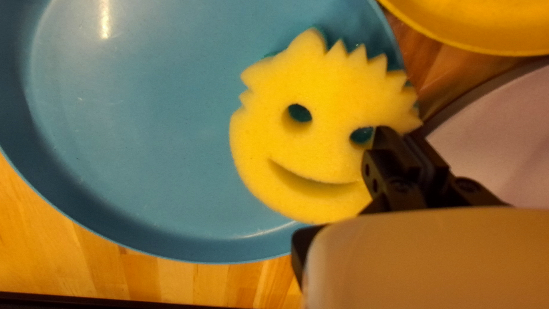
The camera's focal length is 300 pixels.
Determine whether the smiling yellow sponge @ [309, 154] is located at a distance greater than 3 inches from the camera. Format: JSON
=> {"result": true}
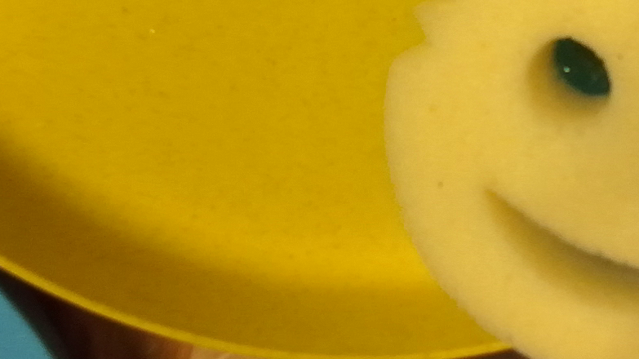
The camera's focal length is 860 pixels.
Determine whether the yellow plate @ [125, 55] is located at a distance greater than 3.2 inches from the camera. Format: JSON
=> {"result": true}
